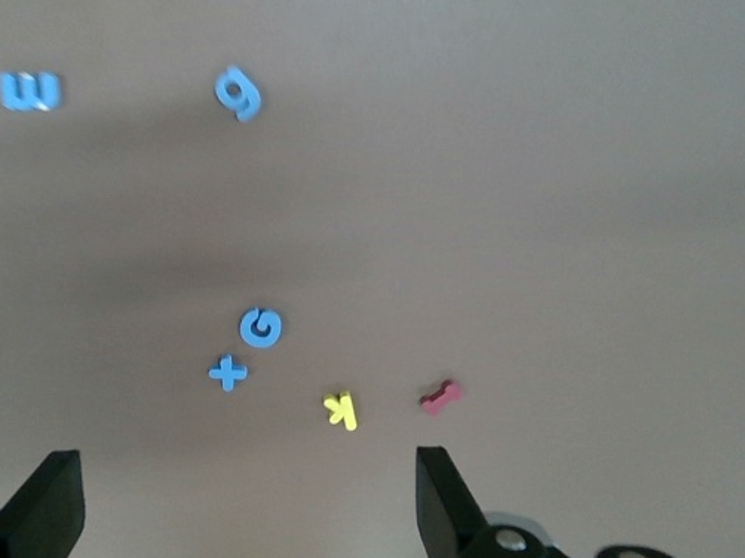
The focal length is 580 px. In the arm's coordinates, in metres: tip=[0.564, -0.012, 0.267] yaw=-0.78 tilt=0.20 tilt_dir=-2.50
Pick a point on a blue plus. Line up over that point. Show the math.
Blue plus: pixel (229, 373)
Going straight down, the gripper lands at: (279, 218)
Error right in the picture: about -0.042 m
Error up in the picture: about -0.128 m
Picture right, in the arm's axes = (cos(yaw), sin(yaw)) = (cos(-0.78), sin(-0.78)) = (0.711, -0.703)
Picture up, in the arm's axes = (-sin(yaw), cos(yaw)) = (0.703, 0.711)
Move = error right * picture right + error up * picture up = -0.042 * (0.711, -0.703) + (-0.128) * (0.703, 0.711) = (-0.120, -0.061) m
Goal = tip + move = (0.564, -0.012) + (-0.120, -0.061) = (0.444, -0.073) m
Distance to move = sqrt((-0.120)^2 + (-0.061)^2) = 0.135 m
Lined up before the move (within 0.02 m)? 0.135 >= 0.02, so no
